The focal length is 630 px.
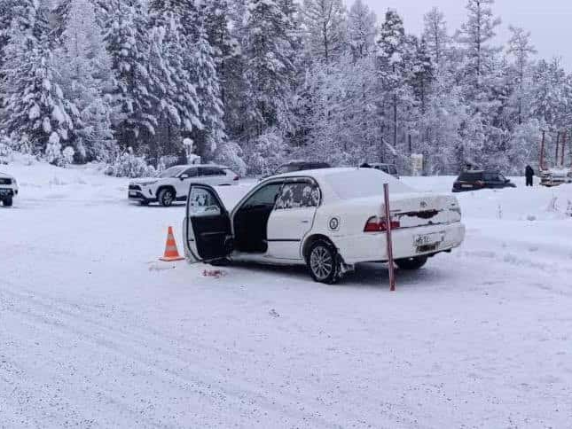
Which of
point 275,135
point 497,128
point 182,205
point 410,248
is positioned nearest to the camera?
point 410,248

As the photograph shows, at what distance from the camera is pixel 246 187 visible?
28.1 metres

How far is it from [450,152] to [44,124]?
3922cm

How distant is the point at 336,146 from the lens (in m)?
58.0

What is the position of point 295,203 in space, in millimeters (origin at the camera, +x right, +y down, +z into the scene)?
(143, -163, 9301)

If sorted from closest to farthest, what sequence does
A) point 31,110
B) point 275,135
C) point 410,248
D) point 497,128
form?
point 410,248
point 31,110
point 275,135
point 497,128

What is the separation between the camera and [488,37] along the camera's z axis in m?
66.3

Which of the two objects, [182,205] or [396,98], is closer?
[182,205]

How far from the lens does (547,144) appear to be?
182 ft

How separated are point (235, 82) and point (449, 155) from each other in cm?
2237

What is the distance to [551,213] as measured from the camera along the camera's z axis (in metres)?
16.8

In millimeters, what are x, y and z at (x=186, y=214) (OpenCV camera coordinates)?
(-1547, -7, 9834)

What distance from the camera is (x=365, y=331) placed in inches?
252

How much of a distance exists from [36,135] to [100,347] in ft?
131

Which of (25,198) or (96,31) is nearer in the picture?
(25,198)

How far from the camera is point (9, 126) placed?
4370 cm

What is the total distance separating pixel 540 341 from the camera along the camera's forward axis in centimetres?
591

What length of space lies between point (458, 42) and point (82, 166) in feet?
143

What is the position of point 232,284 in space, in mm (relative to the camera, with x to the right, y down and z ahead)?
(-759, 1005, 9011)

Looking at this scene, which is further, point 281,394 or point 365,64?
point 365,64

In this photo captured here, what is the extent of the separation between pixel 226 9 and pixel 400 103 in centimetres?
1839

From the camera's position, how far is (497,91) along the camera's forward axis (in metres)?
67.6

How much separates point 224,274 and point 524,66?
6540 centimetres
